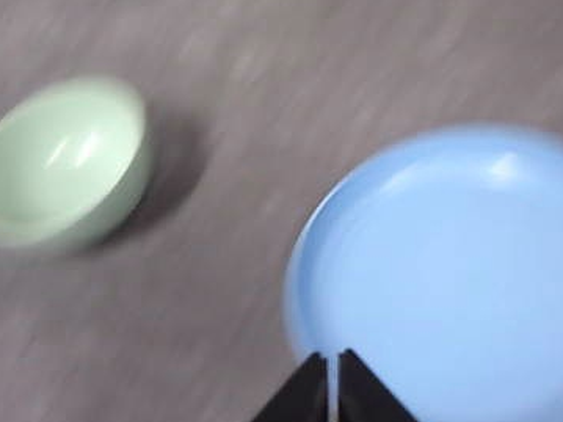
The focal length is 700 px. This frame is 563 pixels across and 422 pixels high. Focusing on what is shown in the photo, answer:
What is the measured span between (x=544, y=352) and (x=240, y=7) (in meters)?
0.405

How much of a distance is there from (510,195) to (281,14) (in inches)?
10.76

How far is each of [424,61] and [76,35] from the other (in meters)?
0.347

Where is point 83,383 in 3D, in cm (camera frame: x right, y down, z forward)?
(-12.3, 10.8, 45.6)

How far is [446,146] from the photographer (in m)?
0.453

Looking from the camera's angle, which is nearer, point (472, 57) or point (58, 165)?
point (472, 57)

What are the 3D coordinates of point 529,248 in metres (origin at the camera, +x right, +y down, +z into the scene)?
(0.145, 0.022, 0.405)

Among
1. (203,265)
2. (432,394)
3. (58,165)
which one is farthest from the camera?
(58,165)

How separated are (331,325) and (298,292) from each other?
2.8 centimetres

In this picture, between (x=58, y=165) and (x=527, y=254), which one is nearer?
(x=527, y=254)

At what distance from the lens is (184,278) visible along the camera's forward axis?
47.6 centimetres

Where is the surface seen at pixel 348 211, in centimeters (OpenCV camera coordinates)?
(4.3, 0.0, 45.0)

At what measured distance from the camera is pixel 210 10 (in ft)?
2.094

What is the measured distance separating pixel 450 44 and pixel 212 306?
0.852ft

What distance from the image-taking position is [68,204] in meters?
0.552

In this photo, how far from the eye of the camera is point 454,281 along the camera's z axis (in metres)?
0.408

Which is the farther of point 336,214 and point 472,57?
point 472,57

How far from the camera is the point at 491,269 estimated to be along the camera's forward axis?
40.5 centimetres

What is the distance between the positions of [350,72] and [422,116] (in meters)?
0.077

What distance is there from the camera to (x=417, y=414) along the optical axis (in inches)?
14.58

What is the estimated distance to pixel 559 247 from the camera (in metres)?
0.398

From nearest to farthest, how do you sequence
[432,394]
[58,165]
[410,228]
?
1. [432,394]
2. [410,228]
3. [58,165]

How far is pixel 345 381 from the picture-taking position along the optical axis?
0.353 ft
